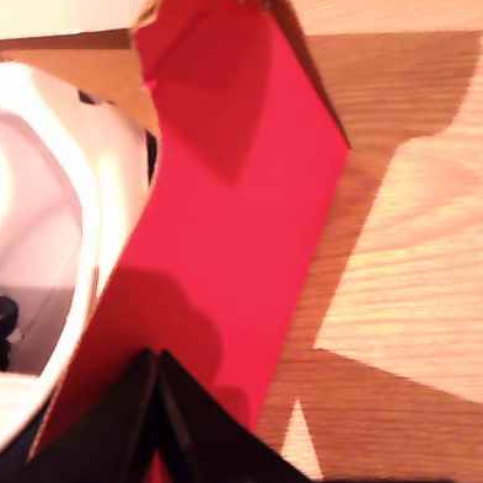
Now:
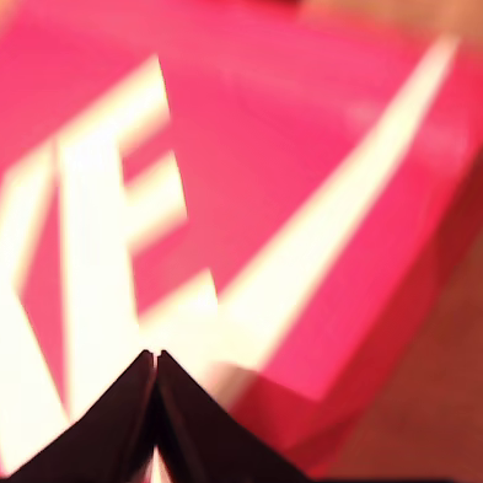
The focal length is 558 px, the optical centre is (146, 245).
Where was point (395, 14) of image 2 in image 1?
out of view
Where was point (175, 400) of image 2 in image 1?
on the gripper
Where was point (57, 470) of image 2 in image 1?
on the gripper
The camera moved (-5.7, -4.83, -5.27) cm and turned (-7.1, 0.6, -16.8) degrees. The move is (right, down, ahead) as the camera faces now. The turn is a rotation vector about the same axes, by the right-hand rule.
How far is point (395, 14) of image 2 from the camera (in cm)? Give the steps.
Match in image 1: out of view, so can't triangulate
Depth ≈ 32.7 cm
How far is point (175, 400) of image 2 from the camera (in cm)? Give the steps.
Match in image 1: it moves with the camera, so can't triangulate
Depth ≈ 10.3 cm
